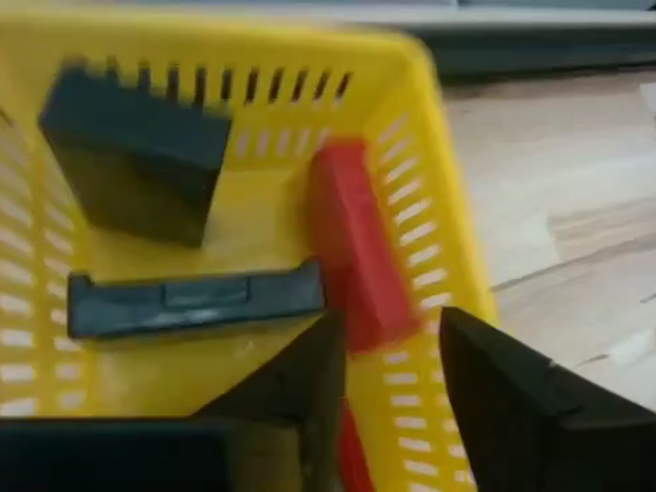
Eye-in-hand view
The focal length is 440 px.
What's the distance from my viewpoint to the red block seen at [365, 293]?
Approximately 5.0 inches.
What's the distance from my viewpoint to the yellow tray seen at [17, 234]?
Approximately 3.8 inches.
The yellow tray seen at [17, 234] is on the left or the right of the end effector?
Left, judging by the image.
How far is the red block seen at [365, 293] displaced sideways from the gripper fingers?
Best guess: 0.3 inches left.
